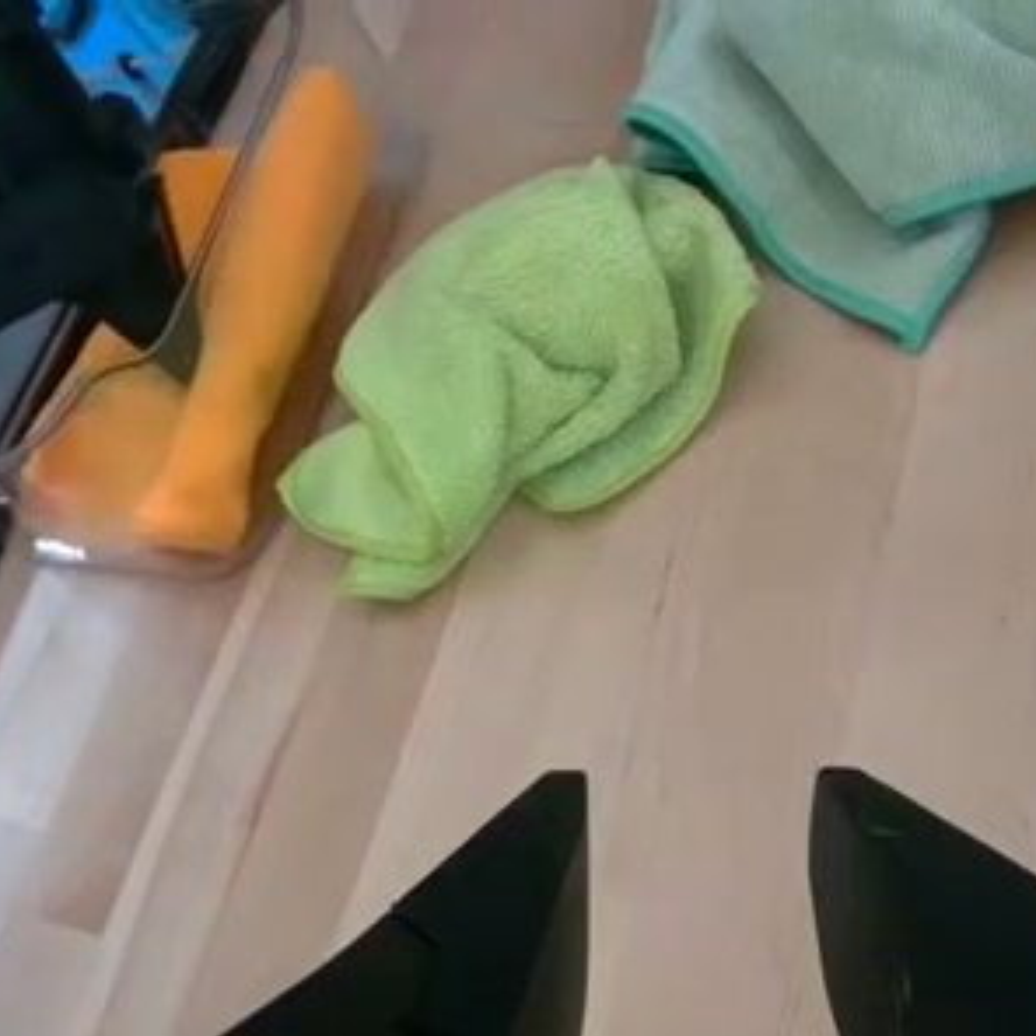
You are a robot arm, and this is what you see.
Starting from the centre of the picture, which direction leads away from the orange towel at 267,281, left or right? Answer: Right
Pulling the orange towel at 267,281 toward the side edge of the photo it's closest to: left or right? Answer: Left
